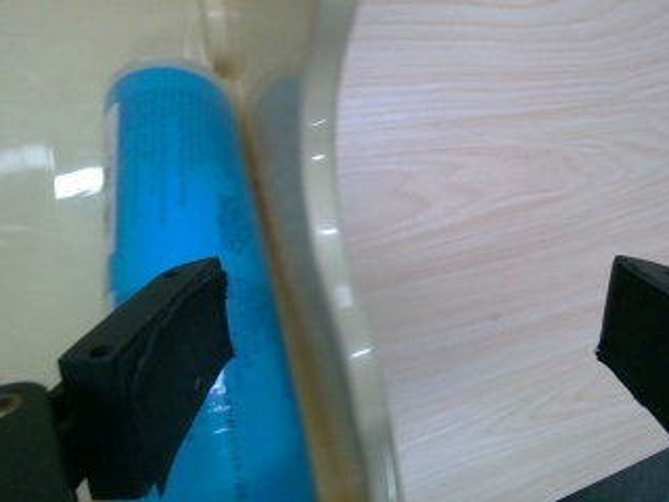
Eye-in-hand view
1. Compute the depth of pixel (237, 293) in camera coordinates. Tell me briefly.
From the viewpoint of this photo, pixel (237, 293) is 0.155 m away.
2. For this image, determine the depth of pixel (479, 346). Tell me briefly.
The range from the camera to pixel (479, 346) is 0.309 m.
3. Looking at this photo, what's the depth of pixel (437, 113)? Tell me briefly.
Pixel (437, 113) sits 0.298 m from the camera.
4. I need to know: is pixel (435, 38) over 0.7 m from the camera? Yes or no?
No.
5. From where this photo was taken, how far away is pixel (486, 277)? Tell me briefly.
Measured from the camera, pixel (486, 277) is 0.310 m away.
6. Give me the range from the camera to pixel (515, 398). Tell me briefly.
From where the picture was taken, pixel (515, 398) is about 0.318 m away.
7. What's the distance to pixel (44, 323) from the camera position? Tell me briefly.
The z-distance from the camera to pixel (44, 323) is 0.241 m.
